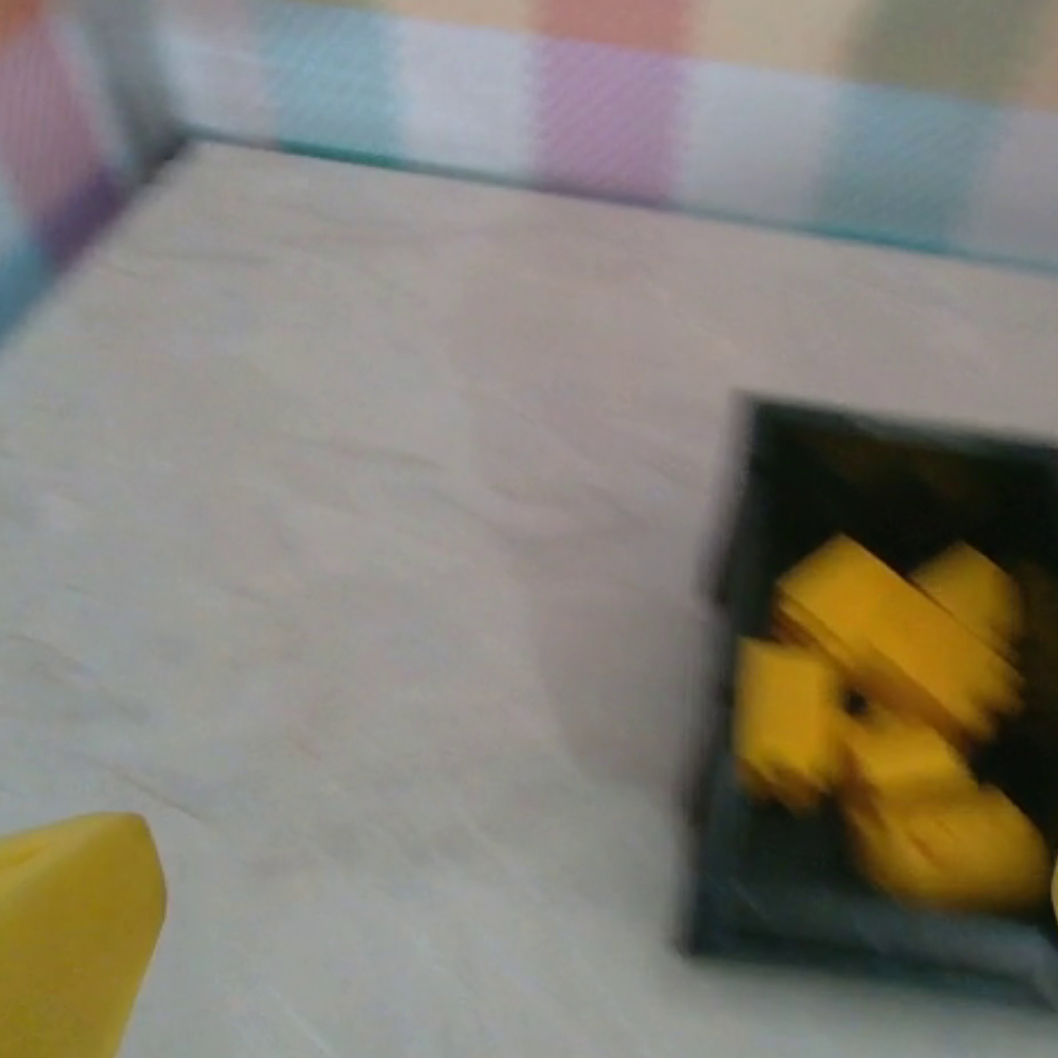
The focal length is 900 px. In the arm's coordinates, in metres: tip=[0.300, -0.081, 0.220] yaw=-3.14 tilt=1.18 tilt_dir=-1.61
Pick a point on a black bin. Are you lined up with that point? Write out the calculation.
Black bin: at (842, 942)
Where the gripper would land if it went straight down: below the picture
Offset right in the picture ≈ 0.080 m
Offset up in the picture ≈ 0.041 m
Picture right, in the arm's axes = (cos(yaw), sin(yaw)) = (cos(-3.14), sin(-3.14)) = (-1.000, -0.002)
Picture up, in the arm's axes = (-sin(yaw), cos(yaw)) = (0.002, -1.000)
Move = offset right × picture right + offset up × picture up = 0.080 × (-1.000, -0.002) + 0.041 × (0.002, -1.000) = (-0.080, -0.041) m
Target = tip + move = (0.300, -0.081) + (-0.080, -0.041) = (0.220, -0.122) m
Distance to move = √((-0.080)² + (-0.041)²) = 0.090 m
Lined up (within 0.02 m)? 0.090 ≥ 0.02, so no
